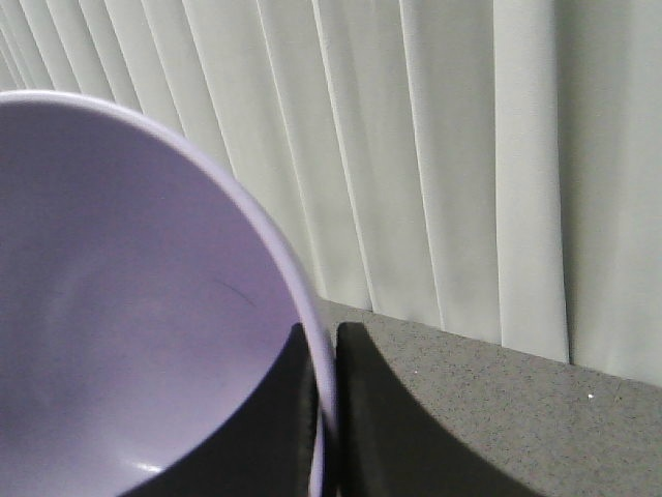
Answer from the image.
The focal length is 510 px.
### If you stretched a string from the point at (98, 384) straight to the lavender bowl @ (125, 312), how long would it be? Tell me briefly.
26 mm or so.

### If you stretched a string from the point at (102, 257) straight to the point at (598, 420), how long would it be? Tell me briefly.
620 mm or so.

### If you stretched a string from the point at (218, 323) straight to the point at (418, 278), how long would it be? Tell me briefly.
694 mm or so.

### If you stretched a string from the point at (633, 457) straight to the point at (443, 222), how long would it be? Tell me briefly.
358 mm or so.

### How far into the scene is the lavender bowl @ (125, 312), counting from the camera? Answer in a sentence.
The depth is 169 mm.

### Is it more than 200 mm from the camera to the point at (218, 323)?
no

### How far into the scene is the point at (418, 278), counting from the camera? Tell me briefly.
Somewhere near 830 mm.

